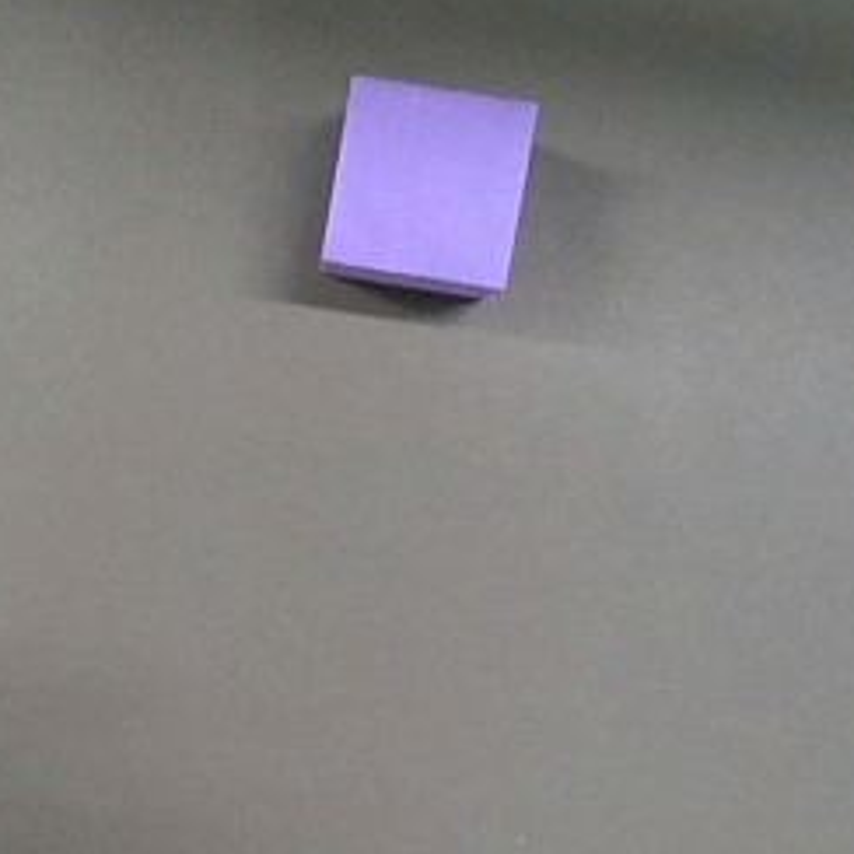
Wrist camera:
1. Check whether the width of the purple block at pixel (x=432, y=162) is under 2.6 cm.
no
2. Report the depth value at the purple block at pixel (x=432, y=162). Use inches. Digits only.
17.1
